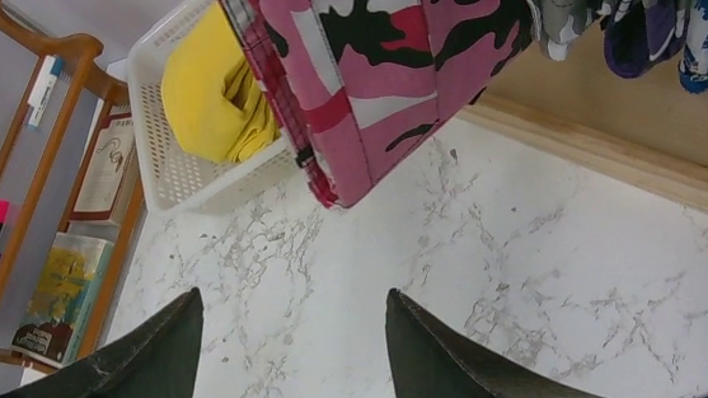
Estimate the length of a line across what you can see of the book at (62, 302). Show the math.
Actual span ~ 19.9 cm
Endpoints: (39, 361), (89, 237)
Span in pixels = sqrt((89 - 39)**2 + (361 - 237)**2) = 134 px
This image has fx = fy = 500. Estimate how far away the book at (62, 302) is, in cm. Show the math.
Depth = focal length * actual span / span in pixels = 500 * 19.9 / 134 = 74.3 cm
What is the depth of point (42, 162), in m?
0.693
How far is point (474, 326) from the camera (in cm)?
48.9
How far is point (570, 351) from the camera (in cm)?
44.1
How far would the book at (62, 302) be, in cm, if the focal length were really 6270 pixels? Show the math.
Depth = focal length * actual span / span in pixels = 6270 * 19.9 / 134 = 931.1 cm
